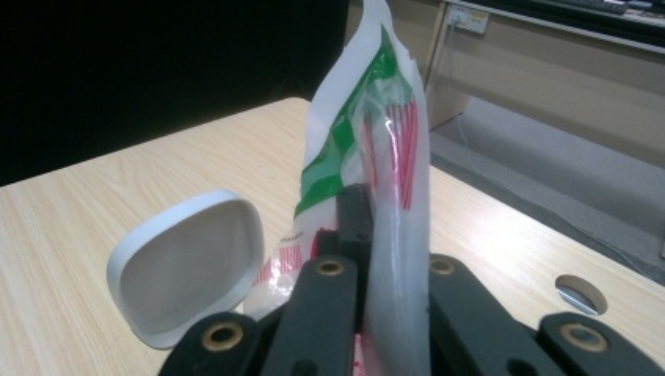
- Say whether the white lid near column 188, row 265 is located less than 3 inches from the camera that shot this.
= No
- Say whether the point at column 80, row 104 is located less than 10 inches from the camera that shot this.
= No
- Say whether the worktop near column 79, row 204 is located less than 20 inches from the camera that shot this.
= Yes
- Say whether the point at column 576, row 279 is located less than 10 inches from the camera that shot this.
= No
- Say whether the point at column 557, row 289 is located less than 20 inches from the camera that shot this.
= Yes
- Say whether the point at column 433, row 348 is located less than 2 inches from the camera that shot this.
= No
